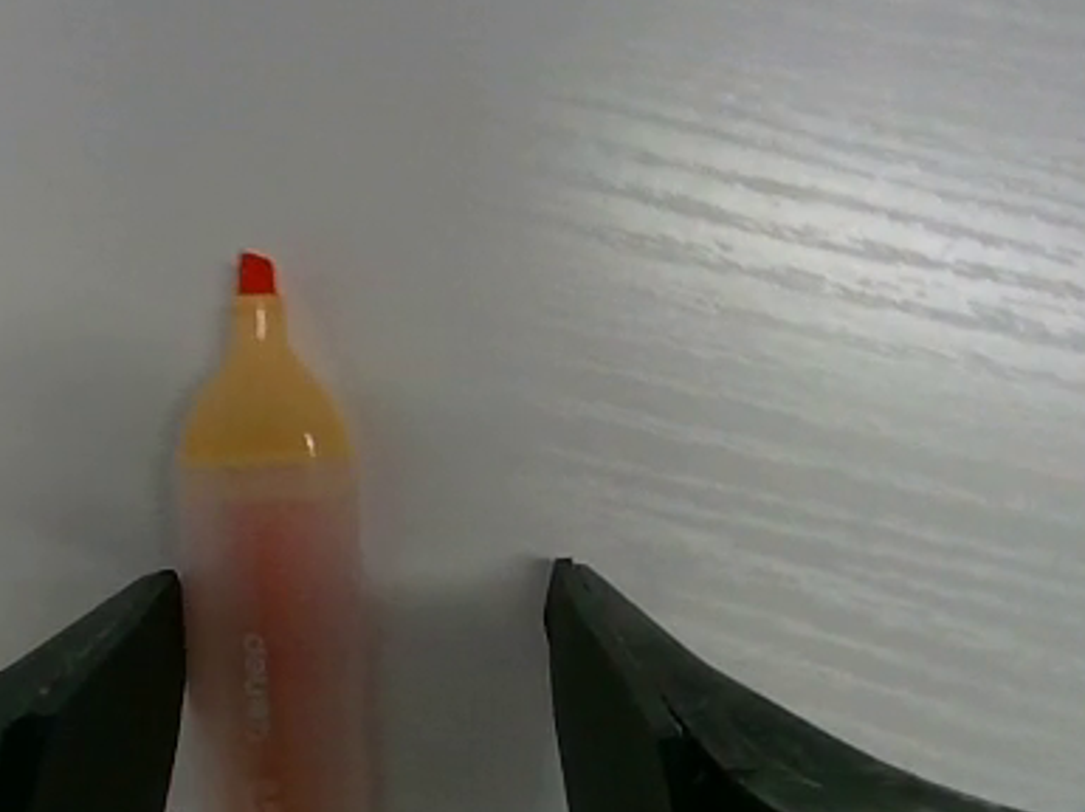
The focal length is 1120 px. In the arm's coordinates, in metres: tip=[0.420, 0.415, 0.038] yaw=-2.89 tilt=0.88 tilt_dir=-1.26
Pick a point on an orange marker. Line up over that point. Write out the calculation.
Orange marker: pixel (271, 579)
Spot straight below the gripper: (367, 597)
Gap right in the picture ≈ -0.013 m
Gap up in the picture ≈ 0.003 m
Picture right, in the arm's axes = (cos(yaw), sin(yaw)) = (cos(-2.89), sin(-2.89)) = (-0.969, -0.249)
Picture up, in the arm's axes = (-sin(yaw), cos(yaw)) = (0.249, -0.969)
Move = gap right · picture right + gap up · picture up = -0.013 · (-0.969, -0.249) + 0.003 · (0.249, -0.969) = (0.013, 0.000) m
Target = tip + move = (0.420, 0.415) + (0.013, 0.000) = (0.433, 0.415) m
Length of the move = √(0.013² + 0.000²) = 0.013 m
Lined up already (within 0.02 m)? 0.013 < 0.02, so yes
